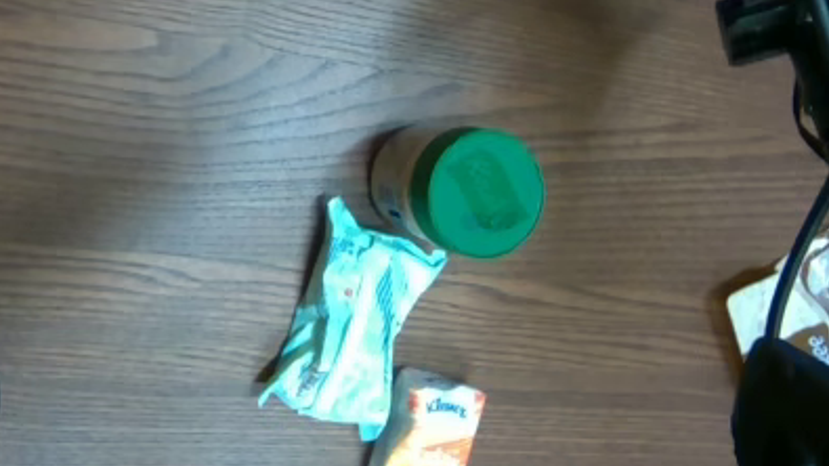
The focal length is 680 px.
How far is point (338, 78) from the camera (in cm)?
40.5
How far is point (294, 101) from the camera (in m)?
0.398
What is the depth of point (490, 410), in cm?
44.1
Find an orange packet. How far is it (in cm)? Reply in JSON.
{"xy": [420, 454], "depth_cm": 39.2}
